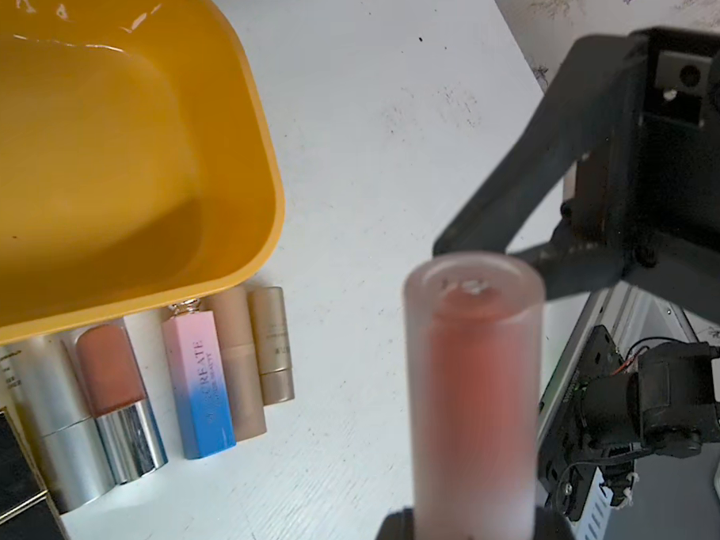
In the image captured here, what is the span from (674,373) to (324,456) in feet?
1.002

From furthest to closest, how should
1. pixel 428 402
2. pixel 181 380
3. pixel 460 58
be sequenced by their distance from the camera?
pixel 460 58 → pixel 181 380 → pixel 428 402

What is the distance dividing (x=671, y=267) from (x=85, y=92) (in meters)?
0.314

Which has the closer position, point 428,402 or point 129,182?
point 428,402

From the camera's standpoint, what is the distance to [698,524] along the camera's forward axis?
2.032ft

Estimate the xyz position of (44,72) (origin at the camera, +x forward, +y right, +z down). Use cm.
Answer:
(32.1, -15.5, -9.7)

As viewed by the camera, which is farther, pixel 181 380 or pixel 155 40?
pixel 155 40

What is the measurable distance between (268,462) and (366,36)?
0.329m

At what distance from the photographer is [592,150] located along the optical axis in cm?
12.4

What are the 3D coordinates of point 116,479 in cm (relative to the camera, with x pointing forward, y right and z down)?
(28.9, -10.5, 8.9)

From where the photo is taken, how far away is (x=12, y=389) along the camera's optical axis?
288mm

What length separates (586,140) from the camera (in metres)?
0.122

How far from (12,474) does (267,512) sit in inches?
4.86

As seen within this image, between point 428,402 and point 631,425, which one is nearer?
point 428,402

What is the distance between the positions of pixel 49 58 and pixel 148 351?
0.499 ft

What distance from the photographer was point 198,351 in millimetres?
315

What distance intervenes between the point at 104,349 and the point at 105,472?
5.2 centimetres

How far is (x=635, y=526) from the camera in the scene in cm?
53.7

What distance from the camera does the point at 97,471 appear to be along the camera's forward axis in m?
0.281

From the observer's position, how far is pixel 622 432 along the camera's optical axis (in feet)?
1.562

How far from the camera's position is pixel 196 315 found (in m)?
0.319

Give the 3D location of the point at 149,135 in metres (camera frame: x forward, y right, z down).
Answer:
(0.344, -0.114, -0.074)

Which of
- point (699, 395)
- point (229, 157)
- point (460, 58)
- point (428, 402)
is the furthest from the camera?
point (460, 58)
